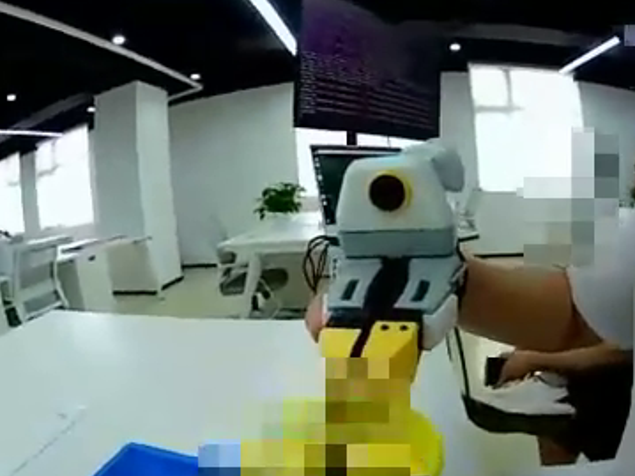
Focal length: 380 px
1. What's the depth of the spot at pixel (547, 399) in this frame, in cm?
67.5
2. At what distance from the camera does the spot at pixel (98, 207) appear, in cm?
389.6
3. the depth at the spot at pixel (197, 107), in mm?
4837
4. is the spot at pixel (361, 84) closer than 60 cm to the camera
no
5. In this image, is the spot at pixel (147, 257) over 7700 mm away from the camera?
no
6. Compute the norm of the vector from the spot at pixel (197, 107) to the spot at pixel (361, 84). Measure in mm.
4556
